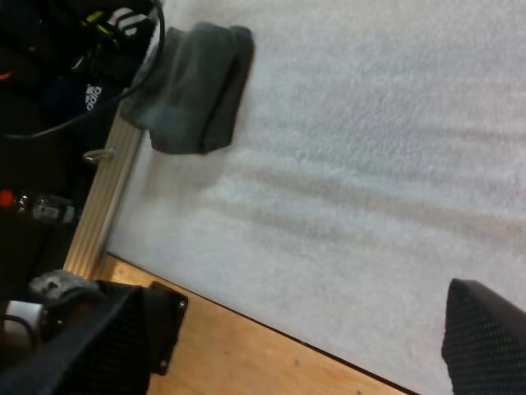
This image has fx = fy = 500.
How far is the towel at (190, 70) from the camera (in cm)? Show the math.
Real size ~ 18.5 cm
Opposite edges: (169, 153), (203, 22)
Size in pixels = sqrt((203 - 169)**2 + (153 - 22)**2) = 135 px
Distance from the camera = focal length * real size / size in pixels = 500 * 18.5 / 135 = 68.5 cm
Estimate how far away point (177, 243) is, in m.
0.656
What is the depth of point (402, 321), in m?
0.408
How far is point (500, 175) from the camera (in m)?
0.382
